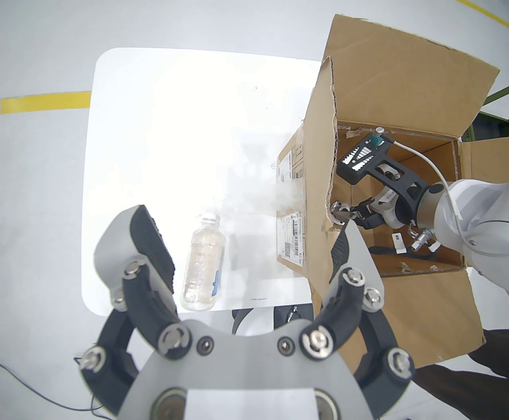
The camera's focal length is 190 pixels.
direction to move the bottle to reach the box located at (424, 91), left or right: right
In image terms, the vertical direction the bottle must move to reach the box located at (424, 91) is up.
